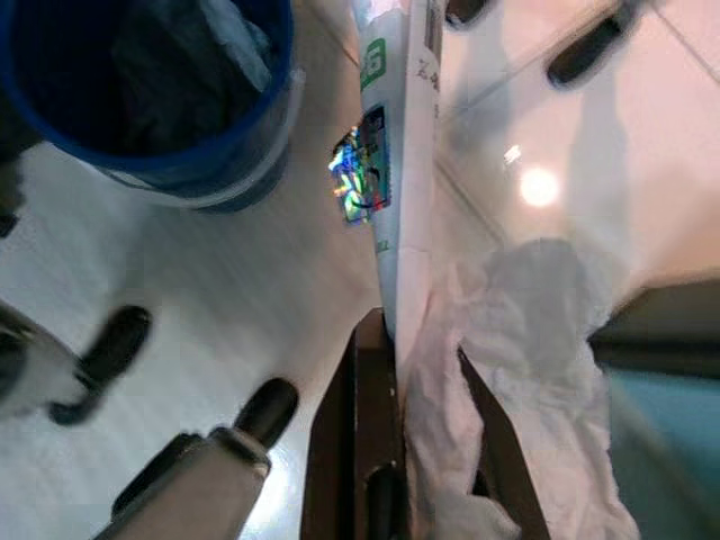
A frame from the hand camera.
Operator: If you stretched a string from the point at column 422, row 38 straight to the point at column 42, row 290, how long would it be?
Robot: Straight line: 78.8 cm.
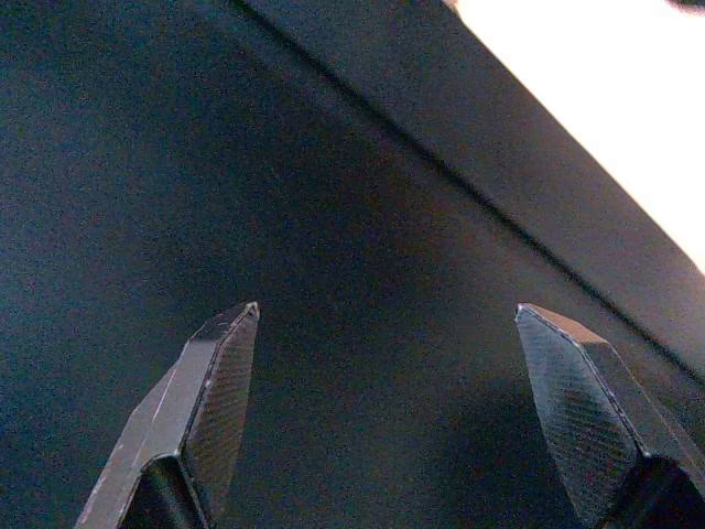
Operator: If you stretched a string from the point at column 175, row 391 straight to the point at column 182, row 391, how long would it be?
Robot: Straight line: 0.1 cm.
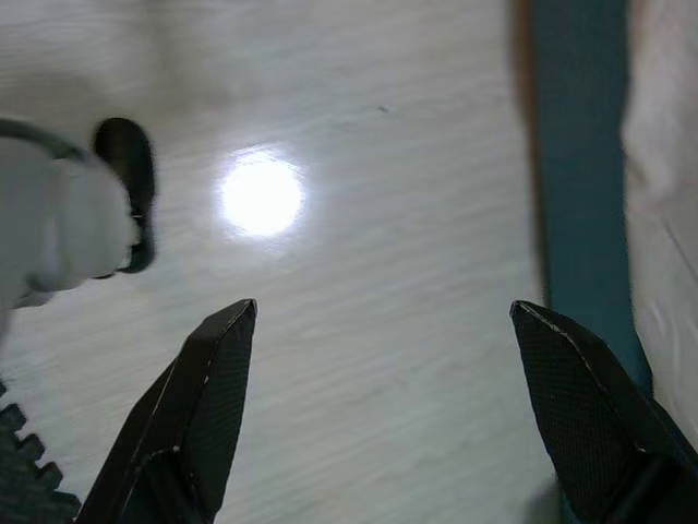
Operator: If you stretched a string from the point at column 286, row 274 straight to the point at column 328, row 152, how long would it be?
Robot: Straight line: 18.0 cm.
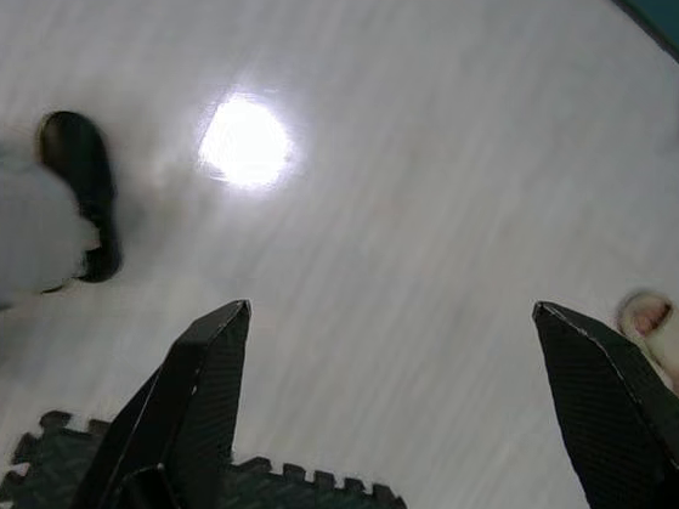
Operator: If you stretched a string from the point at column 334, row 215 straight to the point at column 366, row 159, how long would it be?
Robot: Straight line: 8.7 cm.
